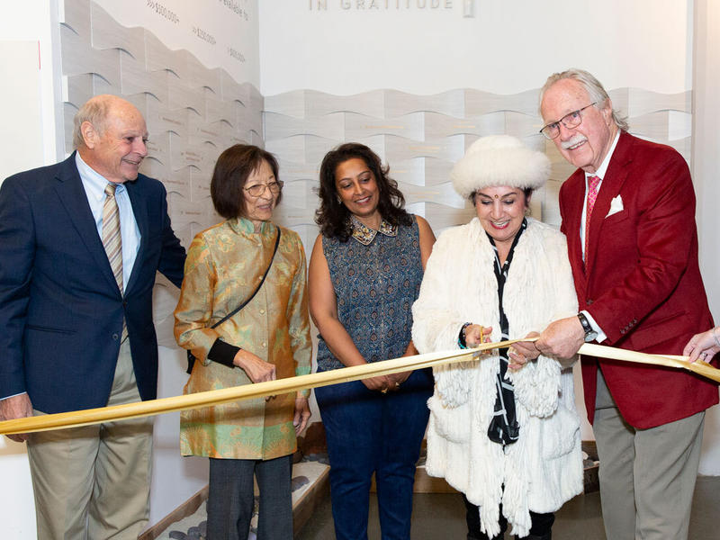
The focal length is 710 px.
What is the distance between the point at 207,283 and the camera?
8.51 feet

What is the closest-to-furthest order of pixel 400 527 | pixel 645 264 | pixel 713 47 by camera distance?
pixel 645 264 → pixel 400 527 → pixel 713 47

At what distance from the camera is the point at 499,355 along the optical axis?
245cm

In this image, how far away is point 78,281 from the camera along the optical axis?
2.34m

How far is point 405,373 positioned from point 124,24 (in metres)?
1.98

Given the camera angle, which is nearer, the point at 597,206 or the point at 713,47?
the point at 597,206

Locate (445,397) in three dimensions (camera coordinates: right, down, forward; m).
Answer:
(0.30, 0.45, 2.47)

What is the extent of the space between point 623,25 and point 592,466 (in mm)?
2951

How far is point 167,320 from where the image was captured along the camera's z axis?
144 inches

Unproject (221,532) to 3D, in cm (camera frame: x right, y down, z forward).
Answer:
(-51, 97, 262)

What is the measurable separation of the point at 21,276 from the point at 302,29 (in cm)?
334

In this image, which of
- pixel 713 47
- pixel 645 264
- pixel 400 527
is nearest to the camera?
pixel 645 264

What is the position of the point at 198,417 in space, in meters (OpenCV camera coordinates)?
(-0.60, 0.55, 2.62)

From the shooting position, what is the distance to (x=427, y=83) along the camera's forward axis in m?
4.96

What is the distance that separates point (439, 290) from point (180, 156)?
1866mm

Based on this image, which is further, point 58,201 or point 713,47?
point 713,47

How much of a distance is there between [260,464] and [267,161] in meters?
1.17

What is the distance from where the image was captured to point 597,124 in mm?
2396

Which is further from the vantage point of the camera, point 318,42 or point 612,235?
point 318,42

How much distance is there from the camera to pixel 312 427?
4.91 meters

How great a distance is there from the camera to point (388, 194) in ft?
9.71

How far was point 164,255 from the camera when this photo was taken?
2.91 meters

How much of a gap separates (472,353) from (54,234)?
55.5 inches
